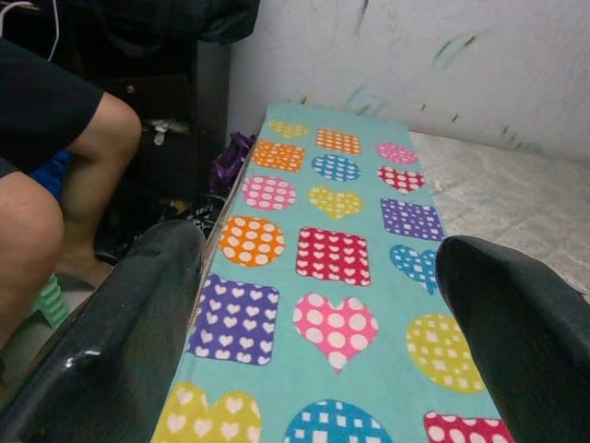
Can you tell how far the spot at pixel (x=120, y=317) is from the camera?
6.0 cm.

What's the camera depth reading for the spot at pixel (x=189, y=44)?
86.2 cm.

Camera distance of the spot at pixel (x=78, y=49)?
85.2 cm.

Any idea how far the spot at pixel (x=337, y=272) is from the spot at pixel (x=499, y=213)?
52.1 cm.

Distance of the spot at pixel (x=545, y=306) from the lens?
6.4 cm.

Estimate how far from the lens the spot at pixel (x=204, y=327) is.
52.6 cm.

